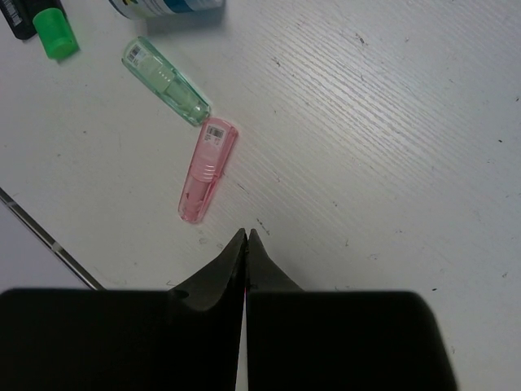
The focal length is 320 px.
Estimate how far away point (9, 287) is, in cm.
31.2
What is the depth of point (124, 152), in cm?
27.2
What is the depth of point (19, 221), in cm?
30.1
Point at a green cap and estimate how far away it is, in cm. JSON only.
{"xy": [51, 24], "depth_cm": 25.9}
